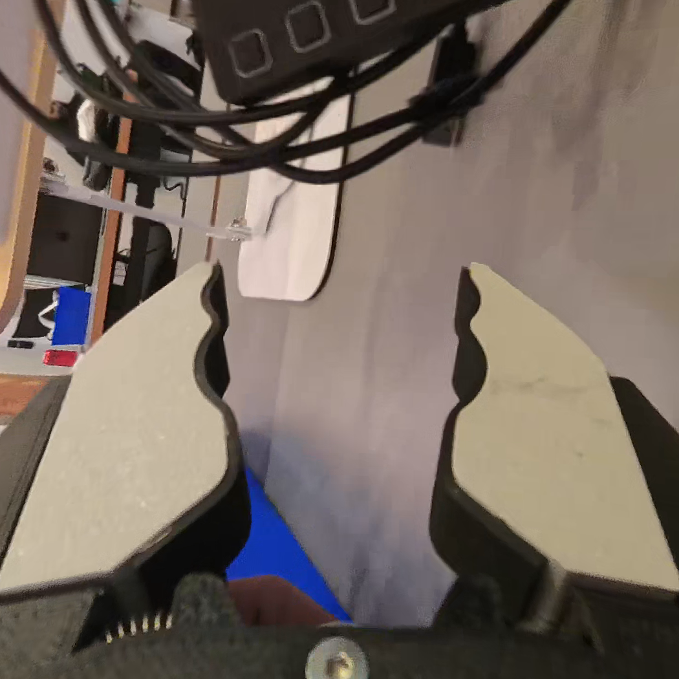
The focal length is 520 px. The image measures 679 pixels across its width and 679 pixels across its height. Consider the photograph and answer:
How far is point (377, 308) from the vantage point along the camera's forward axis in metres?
0.25

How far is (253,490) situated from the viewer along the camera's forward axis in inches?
13.20

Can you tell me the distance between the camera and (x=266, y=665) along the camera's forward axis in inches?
2.02

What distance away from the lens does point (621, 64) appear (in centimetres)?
14.3

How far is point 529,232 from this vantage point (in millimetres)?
168

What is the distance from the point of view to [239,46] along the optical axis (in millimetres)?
140

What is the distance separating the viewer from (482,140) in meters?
0.19

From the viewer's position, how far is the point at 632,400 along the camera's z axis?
85 mm

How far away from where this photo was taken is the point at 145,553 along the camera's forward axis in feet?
0.21
